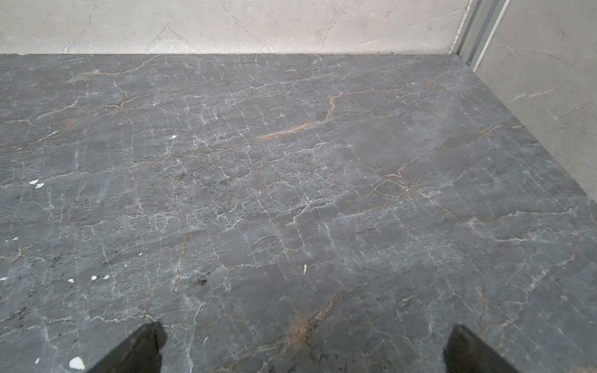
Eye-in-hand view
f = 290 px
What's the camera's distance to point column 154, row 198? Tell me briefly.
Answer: Somewhere near 23.7 cm.
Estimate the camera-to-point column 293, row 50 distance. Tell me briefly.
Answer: It's 41.7 cm away.
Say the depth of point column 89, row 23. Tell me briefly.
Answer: 37.1 cm.
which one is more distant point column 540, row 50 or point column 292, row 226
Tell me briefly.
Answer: Point column 540, row 50 is further.
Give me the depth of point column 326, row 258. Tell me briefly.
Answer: That's 20.8 cm.
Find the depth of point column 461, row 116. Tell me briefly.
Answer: It's about 32.2 cm away.
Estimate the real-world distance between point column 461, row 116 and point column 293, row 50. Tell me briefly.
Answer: I'd say 24.3 cm.
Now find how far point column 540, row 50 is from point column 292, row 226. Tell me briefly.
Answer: They're about 36.7 cm apart.
